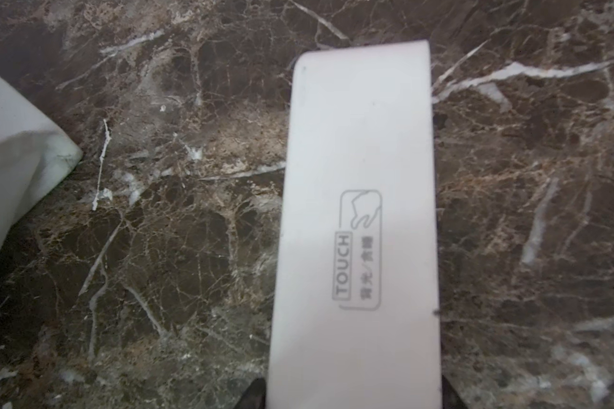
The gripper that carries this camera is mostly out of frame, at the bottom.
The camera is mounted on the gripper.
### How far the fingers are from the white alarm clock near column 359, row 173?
The separation between the fingertips and the white alarm clock near column 359, row 173 measures 6.1 cm.

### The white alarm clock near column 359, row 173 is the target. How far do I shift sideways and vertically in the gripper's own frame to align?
The alignment correction needed for the white alarm clock near column 359, row 173 in the gripper's frame is 0.3 cm right and 5.5 cm up.

